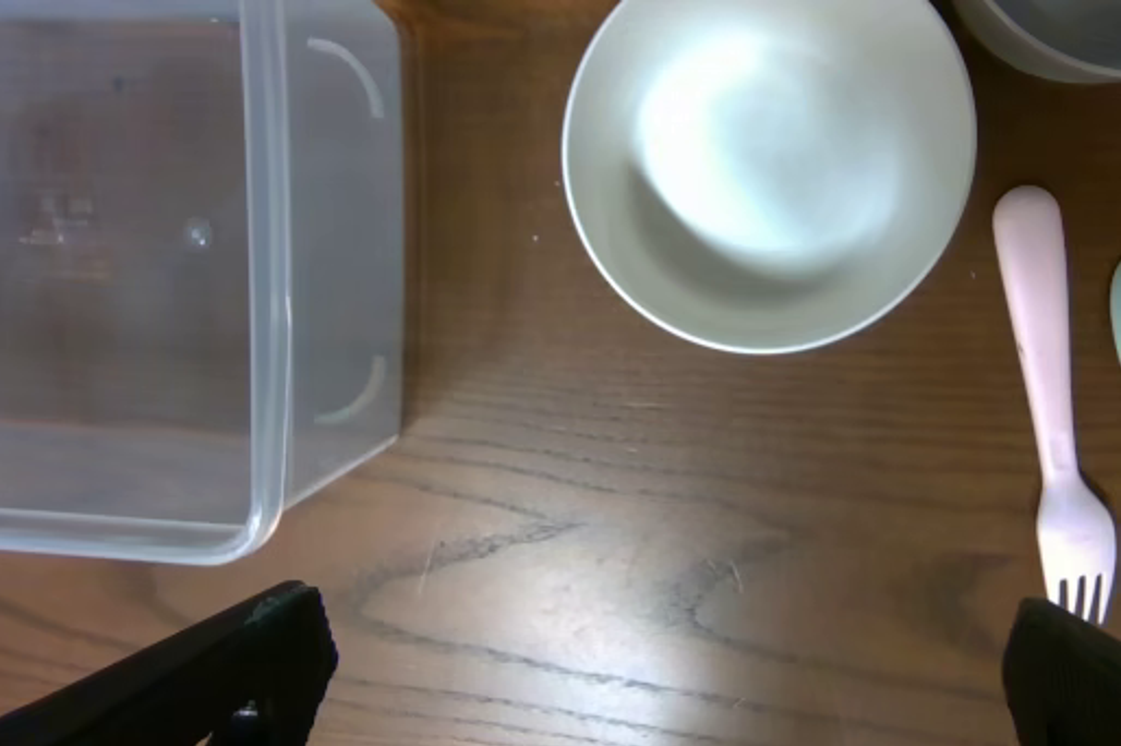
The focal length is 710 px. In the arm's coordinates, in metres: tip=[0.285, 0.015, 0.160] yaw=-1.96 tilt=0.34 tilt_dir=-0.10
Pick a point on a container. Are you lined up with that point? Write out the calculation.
Container: pixel (186, 121)
Spot straight below the gripper: (705, 435)
Gap right in the picture ≈ -0.200 m
Gap up in the picture ≈ 0.119 m
Picture right, in the arm's axes = (cos(yaw), sin(yaw)) = (cos(-1.96), sin(-1.96)) = (-0.379, -0.925)
Picture up, in the arm's axes = (-sin(yaw), cos(yaw)) = (0.925, -0.379)
Move = gap right * picture right + gap up * picture up = -0.200 * (-0.379, -0.925) + 0.119 * (0.925, -0.379) = (0.186, 0.140) m
Target = tip + move = (0.285, 0.015) + (0.186, 0.140) = (0.471, 0.155) m
Distance to move = sqrt(0.186^2 + 0.140^2) = 0.233 m
Lined up (within 0.02 m)? 0.233 >= 0.02, so no
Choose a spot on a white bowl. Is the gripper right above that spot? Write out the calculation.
White bowl: pixel (766, 145)
Spot straight below the gripper: (705, 435)
Gap right in the picture ≈ 0.021 m
Gap up in the picture ≈ 0.105 m
Picture right, in the arm's axes = (cos(yaw), sin(yaw)) = (cos(-1.96), sin(-1.96)) = (-0.379, -0.925)
Picture up, in the arm's axes = (-sin(yaw), cos(yaw)) = (0.925, -0.379)
Move = gap right * picture right + gap up * picture up = 0.021 * (-0.379, -0.925) + 0.105 * (0.925, -0.379) = (0.089, -0.059) m
Target = tip + move = (0.285, 0.015) + (0.089, -0.059) = (0.374, -0.044) m
Distance to move = sqrt(0.089^2 + (-0.059)^2) = 0.107 m
Lined up (within 0.02 m)? 0.107 >= 0.02, so no
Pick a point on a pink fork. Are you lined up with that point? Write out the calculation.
Pink fork: pixel (1078, 555)
Spot straight below the gripper: (705, 435)
Gap right in the picture ≈ 0.134 m
Gap up in the picture ≈ -0.039 m
Picture right, in the arm's axes = (cos(yaw), sin(yaw)) = (cos(-1.96), sin(-1.96)) = (-0.379, -0.925)
Picture up, in the arm's axes = (-sin(yaw), cos(yaw)) = (0.925, -0.379)
Move = gap right * picture right + gap up * picture up = 0.134 * (-0.379, -0.925) + (-0.039) * (0.925, -0.379) = (-0.087, -0.109) m
Target = tip + move = (0.285, 0.015) + (-0.087, -0.109) = (0.198, -0.094) m
Distance to move = sqrt((-0.087)^2 + (-0.109)^2) = 0.139 m
Lined up (within 0.02 m)? 0.139 >= 0.02, so no
